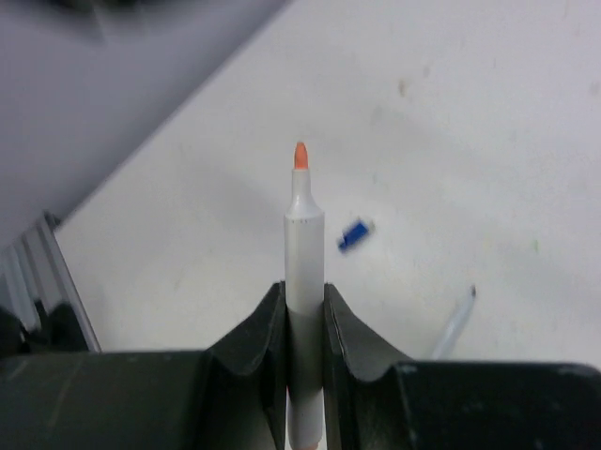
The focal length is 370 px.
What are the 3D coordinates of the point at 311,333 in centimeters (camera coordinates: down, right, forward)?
(3.2, 0.1, 11.6)

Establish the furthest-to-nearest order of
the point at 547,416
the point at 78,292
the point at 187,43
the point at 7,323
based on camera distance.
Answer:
the point at 187,43, the point at 78,292, the point at 7,323, the point at 547,416

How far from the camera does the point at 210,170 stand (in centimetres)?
48.6

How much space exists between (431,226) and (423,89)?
0.174 m

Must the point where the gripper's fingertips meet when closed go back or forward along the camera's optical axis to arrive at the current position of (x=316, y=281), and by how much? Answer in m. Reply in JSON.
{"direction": "back", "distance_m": 0.034}

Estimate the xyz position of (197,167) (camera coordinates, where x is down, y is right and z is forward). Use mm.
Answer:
(-86, -149, 500)

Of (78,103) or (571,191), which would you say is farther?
(78,103)

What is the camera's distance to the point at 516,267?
294mm

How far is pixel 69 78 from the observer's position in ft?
1.646

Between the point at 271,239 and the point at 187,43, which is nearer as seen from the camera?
the point at 271,239

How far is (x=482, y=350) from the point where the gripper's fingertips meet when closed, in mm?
199

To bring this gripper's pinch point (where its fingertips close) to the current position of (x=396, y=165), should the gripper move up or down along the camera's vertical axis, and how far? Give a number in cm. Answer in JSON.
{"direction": "up", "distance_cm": 8.6}

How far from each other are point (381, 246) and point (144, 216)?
328 mm

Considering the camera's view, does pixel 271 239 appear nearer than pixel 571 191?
No

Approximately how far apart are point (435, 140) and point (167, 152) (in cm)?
37.5

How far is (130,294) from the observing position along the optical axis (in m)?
0.441

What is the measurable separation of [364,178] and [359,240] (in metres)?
0.073

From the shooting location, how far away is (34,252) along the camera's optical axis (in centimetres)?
54.7

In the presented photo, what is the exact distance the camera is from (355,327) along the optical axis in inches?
3.78

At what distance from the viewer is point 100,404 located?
3.1 centimetres

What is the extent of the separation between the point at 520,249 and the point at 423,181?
4.25 inches

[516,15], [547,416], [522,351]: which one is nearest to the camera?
[547,416]

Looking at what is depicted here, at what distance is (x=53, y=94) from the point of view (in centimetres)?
50.0

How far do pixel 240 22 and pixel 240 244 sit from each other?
411 mm

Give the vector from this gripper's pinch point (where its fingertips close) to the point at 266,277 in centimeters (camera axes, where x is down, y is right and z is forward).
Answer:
(2.9, -4.1, 23.0)

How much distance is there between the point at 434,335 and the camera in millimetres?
295

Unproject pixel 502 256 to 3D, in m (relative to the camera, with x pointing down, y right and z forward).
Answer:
(0.021, 0.160, 0.302)
